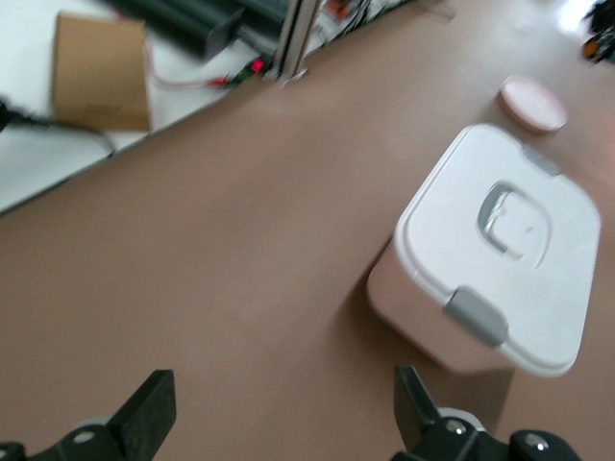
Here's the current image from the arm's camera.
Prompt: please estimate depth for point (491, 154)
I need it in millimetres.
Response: About 517 mm.

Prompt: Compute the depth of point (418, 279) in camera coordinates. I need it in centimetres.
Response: It's about 37.8 cm away.

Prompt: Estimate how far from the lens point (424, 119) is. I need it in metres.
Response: I'd say 0.783 m.

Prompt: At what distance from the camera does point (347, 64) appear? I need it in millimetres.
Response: About 798 mm.

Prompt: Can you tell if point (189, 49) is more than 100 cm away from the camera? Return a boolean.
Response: false

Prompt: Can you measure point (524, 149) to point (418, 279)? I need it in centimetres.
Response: About 32.3 cm, straight-line.

